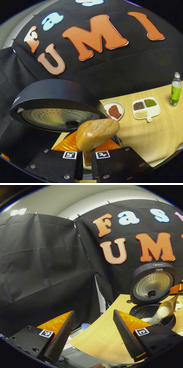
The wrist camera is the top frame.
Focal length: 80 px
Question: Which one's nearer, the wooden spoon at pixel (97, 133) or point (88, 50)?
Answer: The wooden spoon at pixel (97, 133), it seems.

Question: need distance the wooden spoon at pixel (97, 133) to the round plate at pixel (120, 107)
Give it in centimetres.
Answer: About 47.0 centimetres apart.

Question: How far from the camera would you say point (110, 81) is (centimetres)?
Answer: Approximately 58.4 centimetres.

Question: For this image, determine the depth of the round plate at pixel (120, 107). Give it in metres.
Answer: Its depth is about 0.492 metres.

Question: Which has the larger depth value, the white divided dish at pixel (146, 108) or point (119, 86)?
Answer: Point (119, 86) is the farther one.

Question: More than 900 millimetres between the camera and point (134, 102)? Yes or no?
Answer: No.

